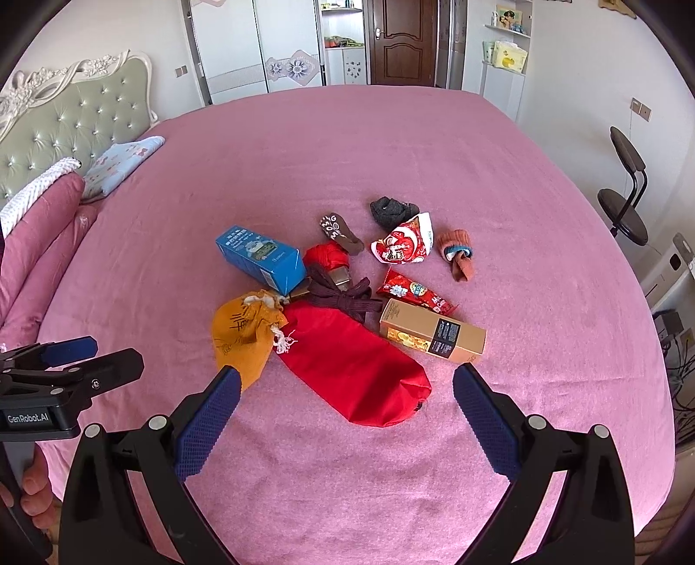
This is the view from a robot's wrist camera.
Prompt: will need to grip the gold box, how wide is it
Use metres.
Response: 0.047 m

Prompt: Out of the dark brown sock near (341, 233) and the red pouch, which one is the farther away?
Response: the dark brown sock

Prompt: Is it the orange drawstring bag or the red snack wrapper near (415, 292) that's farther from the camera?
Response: the red snack wrapper

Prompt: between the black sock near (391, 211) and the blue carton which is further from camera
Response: the black sock

